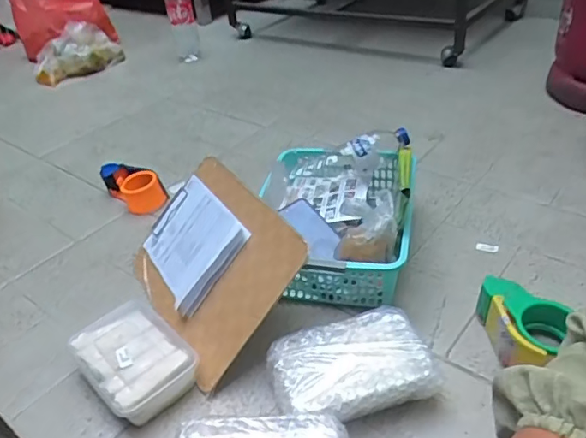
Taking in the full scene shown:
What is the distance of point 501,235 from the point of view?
2.833 ft

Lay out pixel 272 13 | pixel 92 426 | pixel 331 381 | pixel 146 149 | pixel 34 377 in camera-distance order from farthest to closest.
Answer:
1. pixel 272 13
2. pixel 146 149
3. pixel 34 377
4. pixel 92 426
5. pixel 331 381

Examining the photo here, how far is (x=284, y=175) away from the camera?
901 millimetres

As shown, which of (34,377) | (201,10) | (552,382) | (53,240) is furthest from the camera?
(201,10)

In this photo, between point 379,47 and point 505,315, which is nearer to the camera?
point 505,315

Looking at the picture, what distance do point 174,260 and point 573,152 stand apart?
83.9cm

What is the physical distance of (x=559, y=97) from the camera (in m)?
1.263

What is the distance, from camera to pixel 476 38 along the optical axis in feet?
4.846

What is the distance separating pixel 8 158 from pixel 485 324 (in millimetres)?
1209

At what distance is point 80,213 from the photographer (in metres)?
1.072

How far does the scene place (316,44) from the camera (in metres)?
1.912

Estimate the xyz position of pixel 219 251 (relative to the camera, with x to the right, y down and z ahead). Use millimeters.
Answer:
(-101, 46, 716)

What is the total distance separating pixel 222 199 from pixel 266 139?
1.282 ft

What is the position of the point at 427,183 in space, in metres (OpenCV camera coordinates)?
(0.260, -0.069, 0.998)

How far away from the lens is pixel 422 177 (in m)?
1.000

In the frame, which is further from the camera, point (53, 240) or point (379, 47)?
point (379, 47)

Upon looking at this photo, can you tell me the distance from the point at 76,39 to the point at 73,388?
1.529 metres

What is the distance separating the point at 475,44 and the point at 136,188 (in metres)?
1.029

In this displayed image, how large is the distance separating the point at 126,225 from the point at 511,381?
81.5cm

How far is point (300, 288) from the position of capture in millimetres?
768

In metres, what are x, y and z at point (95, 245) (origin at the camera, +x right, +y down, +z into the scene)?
(-0.367, 0.049, 0.961)

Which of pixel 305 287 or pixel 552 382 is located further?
pixel 305 287

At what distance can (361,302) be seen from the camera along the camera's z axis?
0.752m
